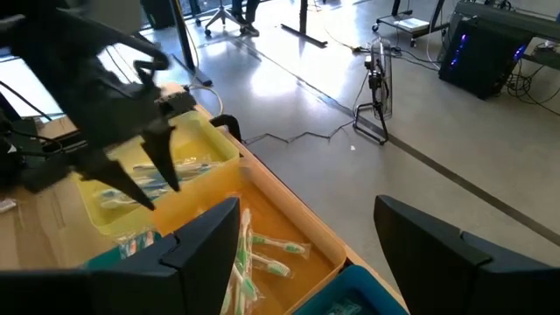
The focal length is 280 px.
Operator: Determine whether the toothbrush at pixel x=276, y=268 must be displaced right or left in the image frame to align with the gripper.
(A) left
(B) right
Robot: B
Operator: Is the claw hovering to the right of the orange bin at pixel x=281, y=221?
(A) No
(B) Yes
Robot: B
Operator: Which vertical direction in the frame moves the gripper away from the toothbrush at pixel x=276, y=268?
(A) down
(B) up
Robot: B
